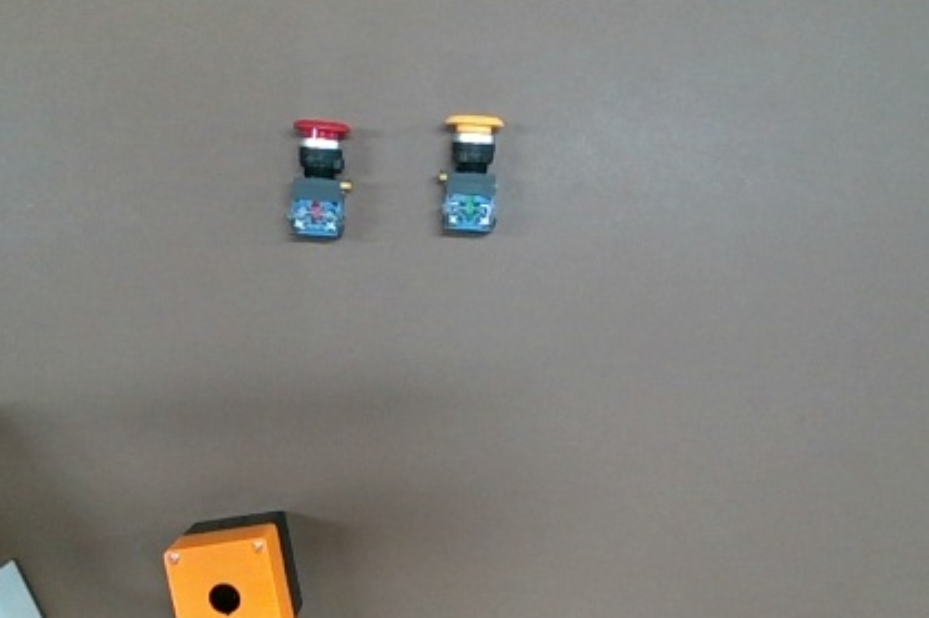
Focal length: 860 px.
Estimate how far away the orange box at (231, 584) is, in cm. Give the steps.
True size ~ 8.6 cm
Edges: (171, 593), (296, 576)
Size in the image = sqrt((296 - 171)**2 + (593 - 576)**2) = 126 px
Depth = focal length * true size / size in the image = 860 * 8.6 / 126 = 58.7 cm
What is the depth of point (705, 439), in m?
0.626
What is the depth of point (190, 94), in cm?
59.9
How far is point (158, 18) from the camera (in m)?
0.592
